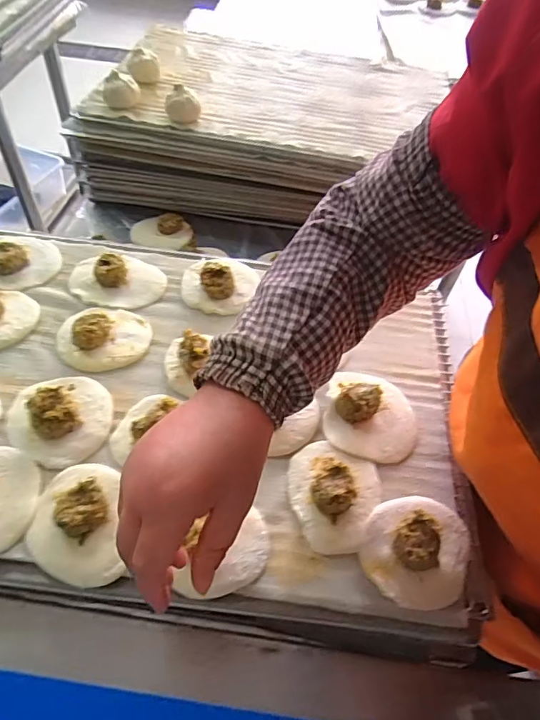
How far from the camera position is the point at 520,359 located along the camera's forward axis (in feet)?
0.841

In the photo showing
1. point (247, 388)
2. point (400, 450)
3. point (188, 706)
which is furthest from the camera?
point (400, 450)

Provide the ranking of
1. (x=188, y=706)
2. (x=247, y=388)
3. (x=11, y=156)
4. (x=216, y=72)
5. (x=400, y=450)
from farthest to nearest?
1. (x=11, y=156)
2. (x=216, y=72)
3. (x=400, y=450)
4. (x=188, y=706)
5. (x=247, y=388)

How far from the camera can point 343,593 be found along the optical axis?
392 mm

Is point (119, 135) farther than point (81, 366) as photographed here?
Yes

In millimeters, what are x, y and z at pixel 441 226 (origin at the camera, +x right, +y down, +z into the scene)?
(114, -89, 318)

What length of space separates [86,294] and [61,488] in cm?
24.1

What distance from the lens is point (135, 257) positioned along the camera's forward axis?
23.97 inches

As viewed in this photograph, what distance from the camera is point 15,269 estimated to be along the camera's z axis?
0.569 metres

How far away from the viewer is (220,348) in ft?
1.031

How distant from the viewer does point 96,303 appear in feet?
1.827

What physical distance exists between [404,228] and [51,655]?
1.402 ft

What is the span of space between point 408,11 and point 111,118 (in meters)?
1.076

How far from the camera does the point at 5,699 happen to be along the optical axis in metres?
0.366

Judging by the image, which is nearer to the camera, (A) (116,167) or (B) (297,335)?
(B) (297,335)

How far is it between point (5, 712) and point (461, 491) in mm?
422

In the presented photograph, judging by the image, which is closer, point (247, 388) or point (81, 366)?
point (247, 388)

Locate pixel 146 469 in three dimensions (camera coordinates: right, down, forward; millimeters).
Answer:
(-69, 61, 267)

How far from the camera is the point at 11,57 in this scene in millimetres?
1123

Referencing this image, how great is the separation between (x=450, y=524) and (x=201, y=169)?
630mm

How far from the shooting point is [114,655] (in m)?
0.388

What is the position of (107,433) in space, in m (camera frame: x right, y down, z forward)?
(-0.155, 0.071, 0.457)

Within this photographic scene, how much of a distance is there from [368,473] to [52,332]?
14.51 inches
